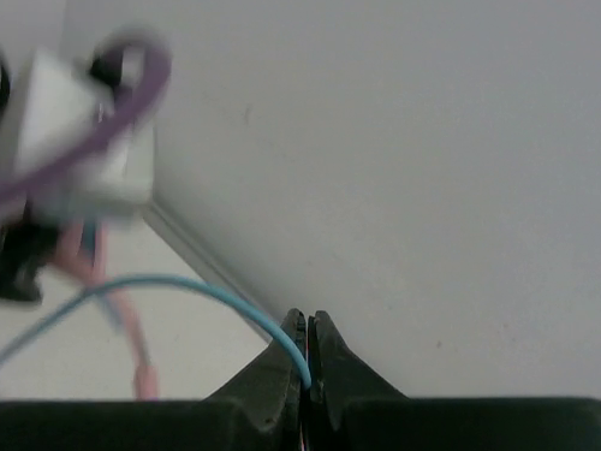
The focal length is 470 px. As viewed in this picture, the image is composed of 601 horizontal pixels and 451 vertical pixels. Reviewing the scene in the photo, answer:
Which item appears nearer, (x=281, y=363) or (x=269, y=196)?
(x=281, y=363)

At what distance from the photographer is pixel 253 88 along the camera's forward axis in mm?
631

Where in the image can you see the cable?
(171, 280)

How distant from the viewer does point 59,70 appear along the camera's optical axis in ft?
0.551

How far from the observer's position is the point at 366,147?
569mm

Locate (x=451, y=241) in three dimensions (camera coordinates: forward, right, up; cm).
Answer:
(54.5, 17.6, -1.8)

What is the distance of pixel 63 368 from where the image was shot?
499mm

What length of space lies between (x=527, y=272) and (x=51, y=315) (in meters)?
0.521

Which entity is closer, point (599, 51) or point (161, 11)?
point (599, 51)

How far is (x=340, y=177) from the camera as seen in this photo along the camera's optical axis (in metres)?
0.599

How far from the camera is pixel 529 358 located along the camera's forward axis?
1.753 ft

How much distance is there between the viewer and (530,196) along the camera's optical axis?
1.597 ft

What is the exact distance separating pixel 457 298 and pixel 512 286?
2.61 inches

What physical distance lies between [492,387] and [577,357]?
4.29 inches

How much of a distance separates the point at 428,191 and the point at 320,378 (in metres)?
0.482

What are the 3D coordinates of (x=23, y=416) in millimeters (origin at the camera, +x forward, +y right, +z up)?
(33, -20, -14)

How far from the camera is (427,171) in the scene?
537 millimetres

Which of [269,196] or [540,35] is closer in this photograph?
[540,35]
